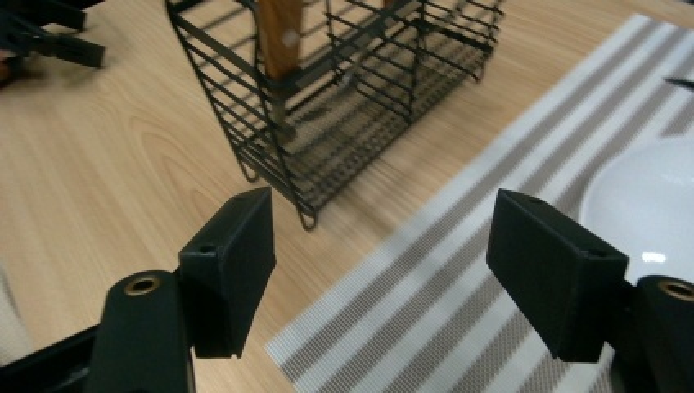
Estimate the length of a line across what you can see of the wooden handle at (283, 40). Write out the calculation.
True size ≈ 1.3 cm
Edges: (261, 40), (298, 40)
Size in the image = 298 - 261 = 37 px
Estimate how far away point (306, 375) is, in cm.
18.8
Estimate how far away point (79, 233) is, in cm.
25.4
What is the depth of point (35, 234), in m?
0.257
